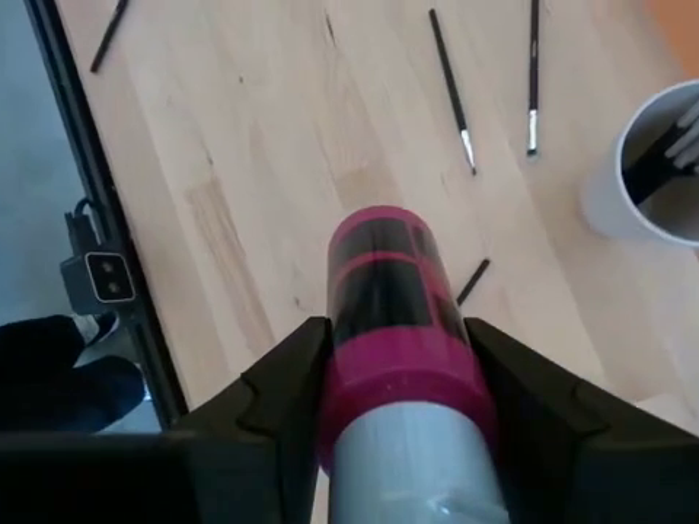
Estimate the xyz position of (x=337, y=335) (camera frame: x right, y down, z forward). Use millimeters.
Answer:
(-2, 14, 92)

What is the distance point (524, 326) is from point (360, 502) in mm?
332

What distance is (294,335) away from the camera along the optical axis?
94 mm

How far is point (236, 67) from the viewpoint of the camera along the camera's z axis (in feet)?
1.352

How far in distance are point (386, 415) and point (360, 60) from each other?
1.228 feet

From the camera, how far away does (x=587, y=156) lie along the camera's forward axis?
36.0 centimetres

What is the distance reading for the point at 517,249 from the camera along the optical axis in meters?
0.367

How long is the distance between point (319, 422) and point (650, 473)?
1.93 inches

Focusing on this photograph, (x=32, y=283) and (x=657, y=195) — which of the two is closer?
(x=657, y=195)

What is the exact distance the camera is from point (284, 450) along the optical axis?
63 millimetres

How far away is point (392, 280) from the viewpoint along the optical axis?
0.099 meters

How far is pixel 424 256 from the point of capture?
11.2 cm

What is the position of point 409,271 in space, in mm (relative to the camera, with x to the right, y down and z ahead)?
(13, 2, 103)

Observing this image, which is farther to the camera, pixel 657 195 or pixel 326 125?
pixel 326 125

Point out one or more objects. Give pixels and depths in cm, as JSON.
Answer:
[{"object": "paint bottle", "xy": [392, 328], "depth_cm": 8.5}, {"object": "cup", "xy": [696, 165], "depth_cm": 27.5}]

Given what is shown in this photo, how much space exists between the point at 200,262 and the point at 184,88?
15.7cm

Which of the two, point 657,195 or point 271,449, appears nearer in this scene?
point 271,449

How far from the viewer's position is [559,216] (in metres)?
0.362
